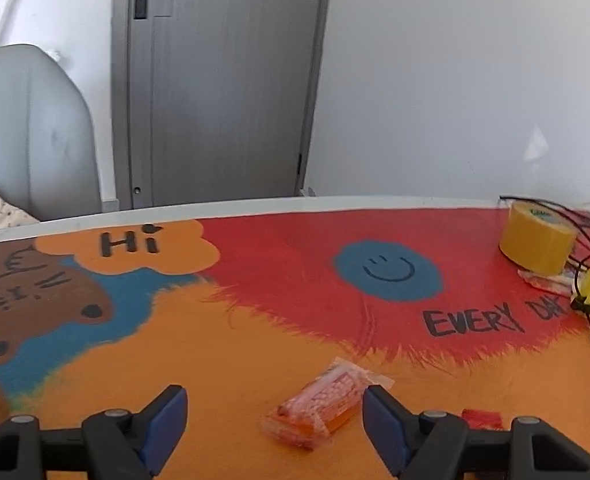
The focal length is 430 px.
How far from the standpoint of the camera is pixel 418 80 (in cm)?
115.2

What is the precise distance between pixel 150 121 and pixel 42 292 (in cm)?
152.9

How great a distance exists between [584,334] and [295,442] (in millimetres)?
279

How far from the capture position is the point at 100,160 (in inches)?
64.20

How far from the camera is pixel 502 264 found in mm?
389

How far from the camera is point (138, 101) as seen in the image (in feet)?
5.19

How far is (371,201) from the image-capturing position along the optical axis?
1.548 ft

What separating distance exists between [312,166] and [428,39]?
0.92 meters

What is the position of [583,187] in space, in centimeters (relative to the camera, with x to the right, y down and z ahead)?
(55.0, -11.7, 68.1)

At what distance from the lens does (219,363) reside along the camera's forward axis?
0.24 meters

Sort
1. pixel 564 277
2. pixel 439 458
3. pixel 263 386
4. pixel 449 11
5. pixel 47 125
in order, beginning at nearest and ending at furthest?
pixel 439 458
pixel 263 386
pixel 564 277
pixel 47 125
pixel 449 11

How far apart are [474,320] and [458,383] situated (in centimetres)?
7.3

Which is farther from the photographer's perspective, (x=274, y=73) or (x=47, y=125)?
(x=274, y=73)

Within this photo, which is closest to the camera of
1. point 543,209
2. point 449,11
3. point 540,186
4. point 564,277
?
point 564,277

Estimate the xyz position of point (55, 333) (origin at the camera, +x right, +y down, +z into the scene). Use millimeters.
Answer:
(-152, 56, 237)

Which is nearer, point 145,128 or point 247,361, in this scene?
point 247,361

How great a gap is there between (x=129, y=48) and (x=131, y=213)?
138.7 centimetres

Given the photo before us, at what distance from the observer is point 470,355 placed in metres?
0.27

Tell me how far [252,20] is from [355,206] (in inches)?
56.38

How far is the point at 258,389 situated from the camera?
0.23 m

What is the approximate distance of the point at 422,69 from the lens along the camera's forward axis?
112.6 cm

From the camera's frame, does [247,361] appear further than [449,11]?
No

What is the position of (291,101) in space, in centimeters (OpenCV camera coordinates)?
(-1.0, -61.0, 181.9)
